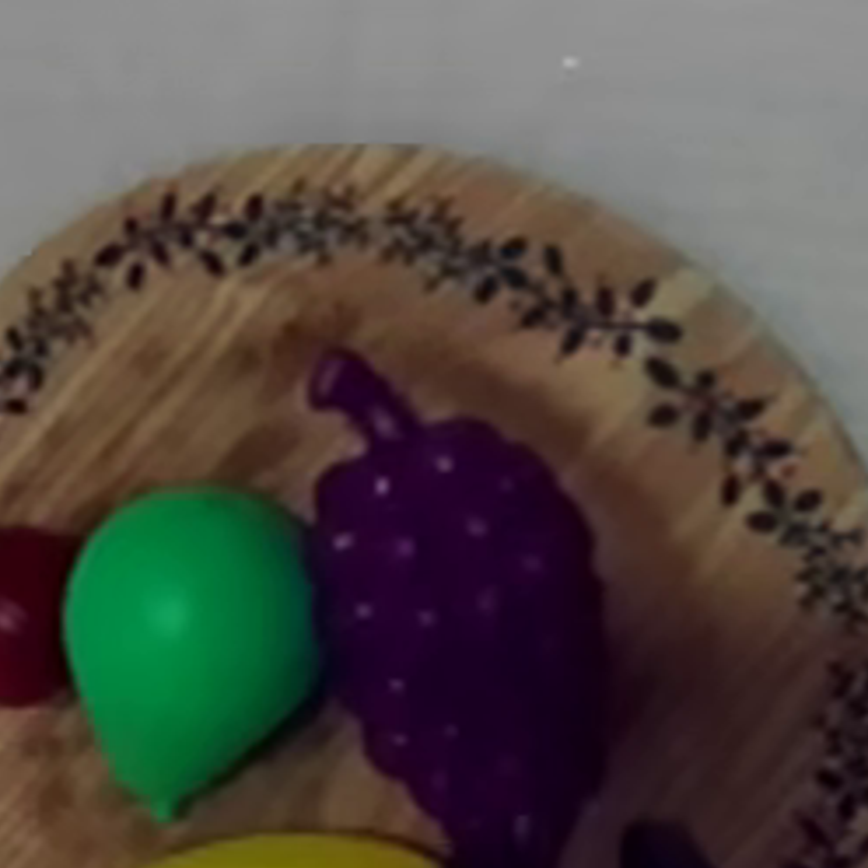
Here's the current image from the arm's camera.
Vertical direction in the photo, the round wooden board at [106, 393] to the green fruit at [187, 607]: down.
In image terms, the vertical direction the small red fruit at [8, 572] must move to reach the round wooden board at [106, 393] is up.
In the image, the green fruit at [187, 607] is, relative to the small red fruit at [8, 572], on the right.
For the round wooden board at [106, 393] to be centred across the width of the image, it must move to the right.
